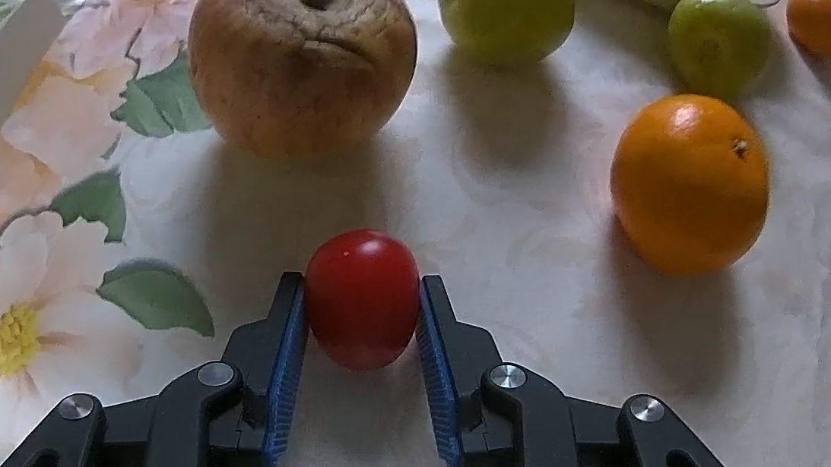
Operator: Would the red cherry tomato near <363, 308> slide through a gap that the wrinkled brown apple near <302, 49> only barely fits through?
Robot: yes
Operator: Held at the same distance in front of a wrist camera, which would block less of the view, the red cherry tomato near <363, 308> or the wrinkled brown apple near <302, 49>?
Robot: the red cherry tomato
